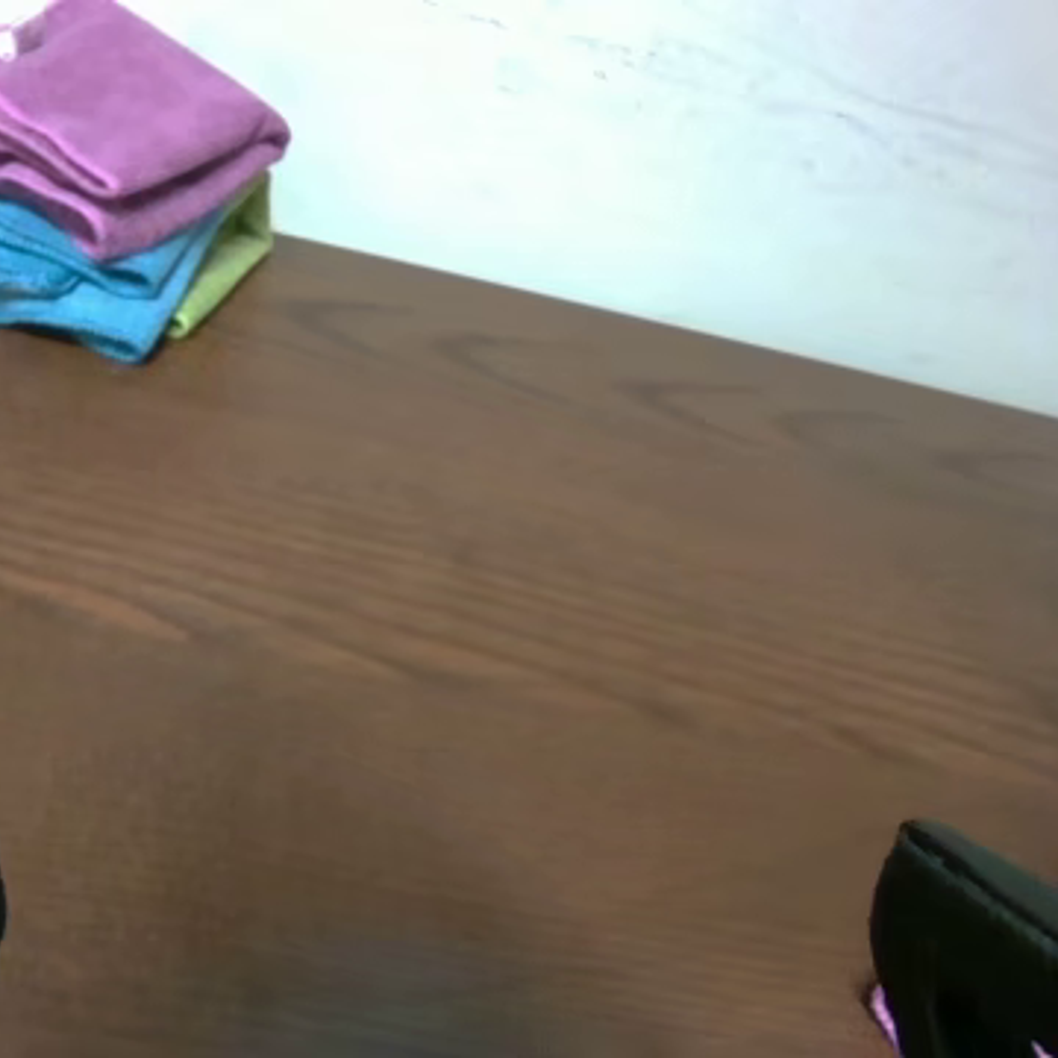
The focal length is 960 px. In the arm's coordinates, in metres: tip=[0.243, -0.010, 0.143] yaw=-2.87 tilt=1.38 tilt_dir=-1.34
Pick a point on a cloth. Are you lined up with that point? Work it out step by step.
Cloth: pixel (92, 127)
Going straight down, the gripper lands: below the image
Offset right in the image ≈ -0.137 m
Offset up in the image ≈ 0.377 m
Image right, in the arm's axes = (cos(yaw), sin(yaw)) = (cos(-2.87), sin(-2.87)) = (-0.963, -0.268)
Image up, in the arm's axes = (-sin(yaw), cos(yaw)) = (0.268, -0.963)
Move = offset right × image right + offset up × image up = -0.137 × (-0.963, -0.268) + 0.377 × (0.268, -0.963) = (0.233, -0.326) m
Target = tip + move = (0.243, -0.010) + (0.233, -0.326) = (0.476, -0.336) m
Length of the move = √(0.233² + (-0.326)²) = 0.401 m
Lined up (within 0.02 m)? 0.401 ≥ 0.02, so no
